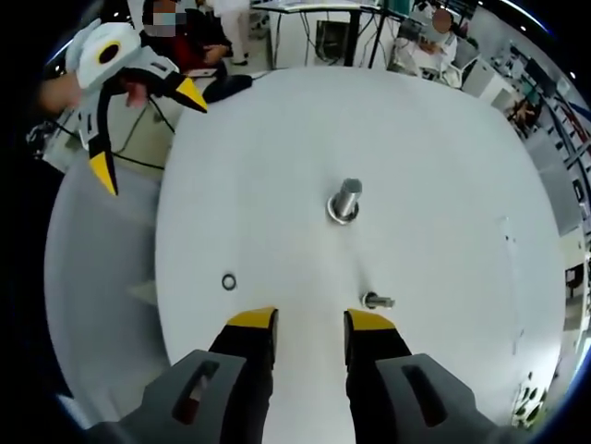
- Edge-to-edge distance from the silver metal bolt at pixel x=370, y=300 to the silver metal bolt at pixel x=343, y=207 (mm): 77
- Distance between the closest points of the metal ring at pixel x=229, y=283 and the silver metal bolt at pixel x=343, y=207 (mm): 125
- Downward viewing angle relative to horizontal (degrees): 70
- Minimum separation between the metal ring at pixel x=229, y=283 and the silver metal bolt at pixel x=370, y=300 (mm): 135
